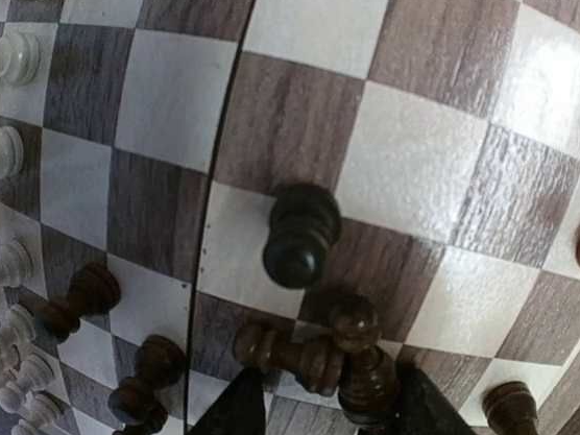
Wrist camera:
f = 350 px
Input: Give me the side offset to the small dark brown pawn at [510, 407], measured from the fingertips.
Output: 5.4 cm right.
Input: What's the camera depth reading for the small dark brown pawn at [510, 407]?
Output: 8.5 cm.
